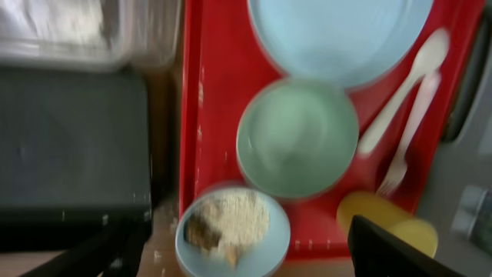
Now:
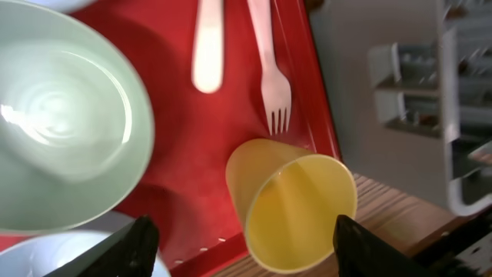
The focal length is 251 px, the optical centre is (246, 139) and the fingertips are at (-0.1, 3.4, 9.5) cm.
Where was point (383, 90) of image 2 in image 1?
[465, 211]
